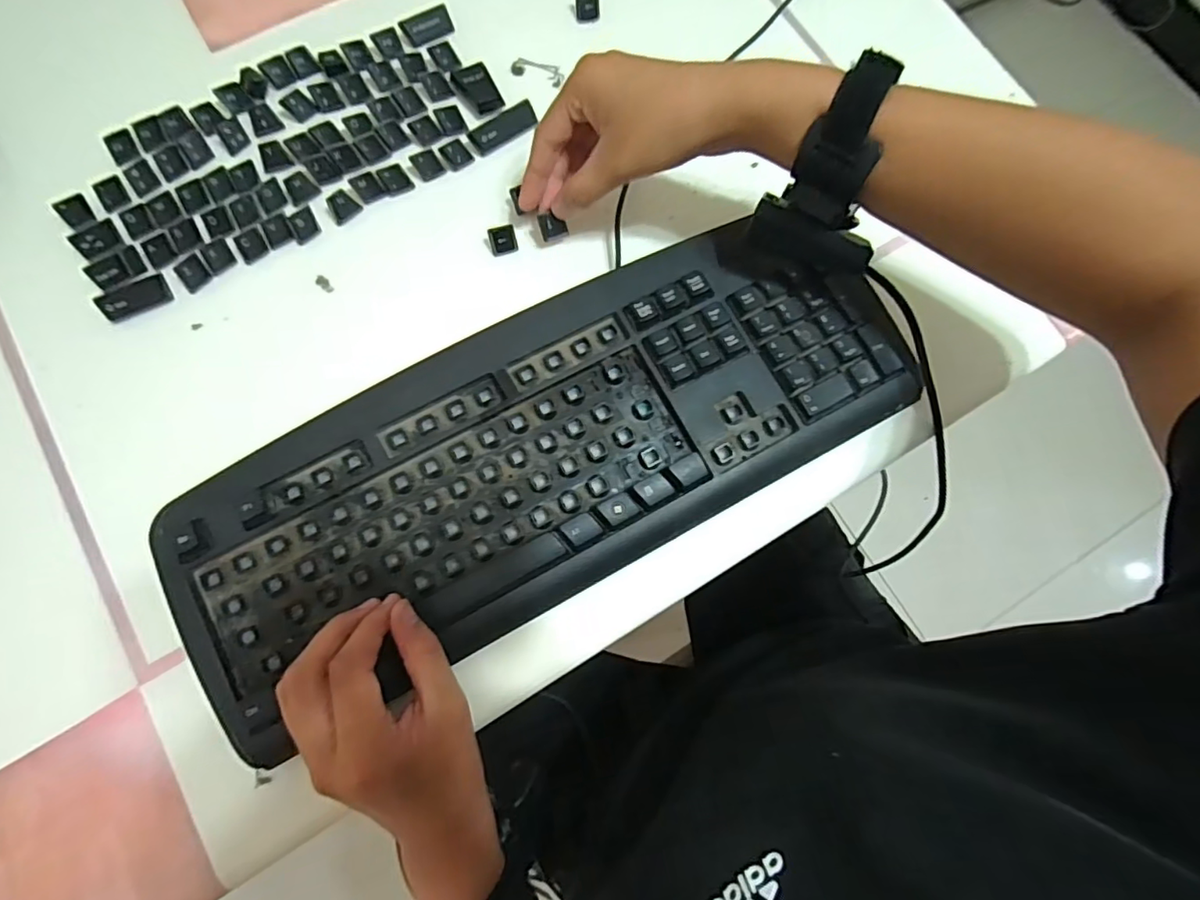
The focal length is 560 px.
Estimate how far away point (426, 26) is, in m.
0.411
